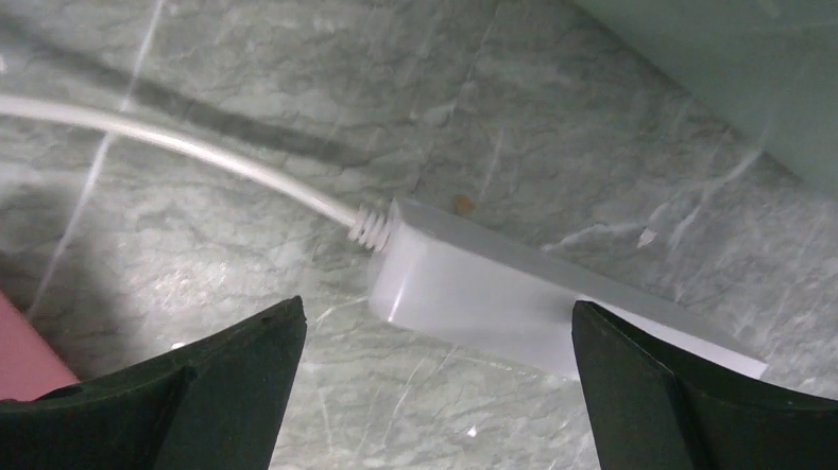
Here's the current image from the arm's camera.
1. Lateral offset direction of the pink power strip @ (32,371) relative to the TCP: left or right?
I'm going with left.
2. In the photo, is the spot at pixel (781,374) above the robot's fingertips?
No.
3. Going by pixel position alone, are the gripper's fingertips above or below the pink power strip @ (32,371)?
The gripper's fingertips appear above the pink power strip @ (32,371) in the photo.
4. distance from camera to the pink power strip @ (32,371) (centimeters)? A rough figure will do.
15cm from the camera.
